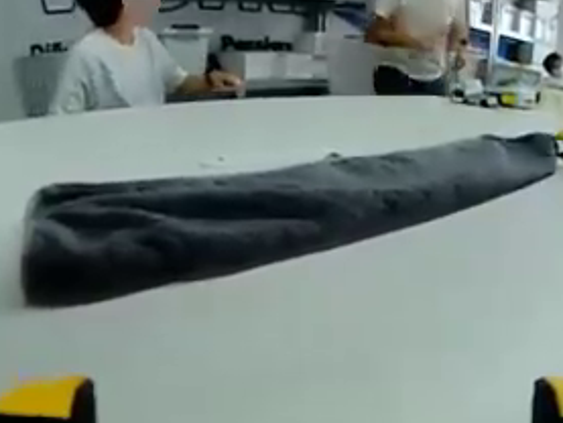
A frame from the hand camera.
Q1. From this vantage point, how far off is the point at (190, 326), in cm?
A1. 24.3 centimeters, roughly.

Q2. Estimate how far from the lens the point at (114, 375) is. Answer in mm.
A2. Somewhere near 200 millimeters.

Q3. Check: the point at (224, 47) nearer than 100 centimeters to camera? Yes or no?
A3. no

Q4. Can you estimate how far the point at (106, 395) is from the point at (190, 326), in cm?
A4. Approximately 7.0 centimeters.

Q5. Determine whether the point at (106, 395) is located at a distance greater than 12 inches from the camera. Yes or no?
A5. no

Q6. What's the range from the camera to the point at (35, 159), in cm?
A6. It's 58.9 centimeters away.

